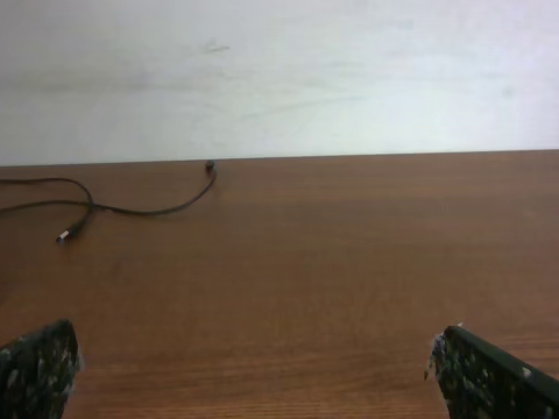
Where along the depth axis is the surface at [150, 176], counting from the camera? No need to be exact.
Answer: Around 57 cm.
Measure the straight-line distance from the surface at [425, 257] to the surface at [150, 176]. No need to be exact.
Answer: Roughly 40 cm.
Give the depth of the surface at [352, 346] relative to the camera. No need to be exact.
Answer: It's 30 cm away.
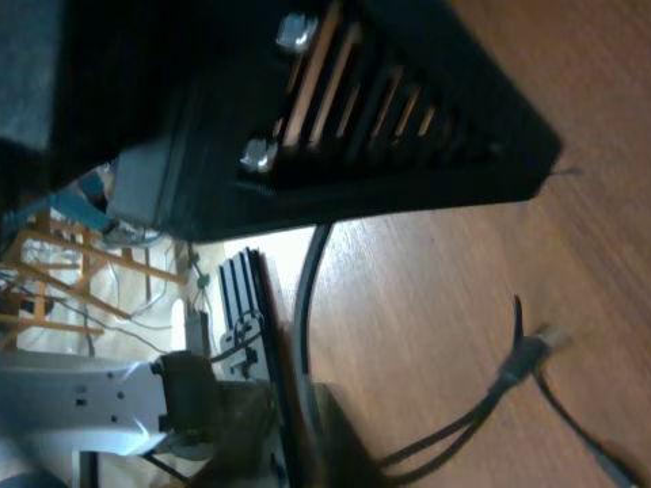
Where along the depth axis is the surface at [346, 372], counting from the camera? No need to be exact.
Answer: Around 45 cm.
Measure the straight-line distance from the surface at [147, 351] to the surface at [497, 37]. No need to be exact.
Answer: Roughly 205 cm.
Give the depth of the surface at [147, 351] relative to the camera. No need to be exact.
Answer: It's 206 cm away.
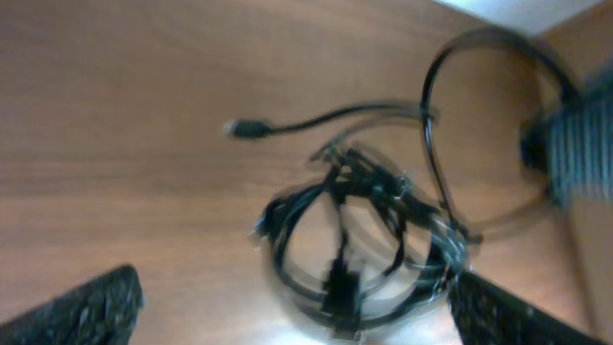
Where along the depth axis is the surface at [453, 193], counting from the camera? No need to be exact.
Answer: Around 62 cm.
Measure the straight-line distance from the surface at [68, 170] to the surface at [461, 173]. No need to be exact.
Answer: Roughly 63 cm.
Give the depth of the surface at [68, 170] relative to the camera. No need to be exact.
Answer: It's 33 cm away.
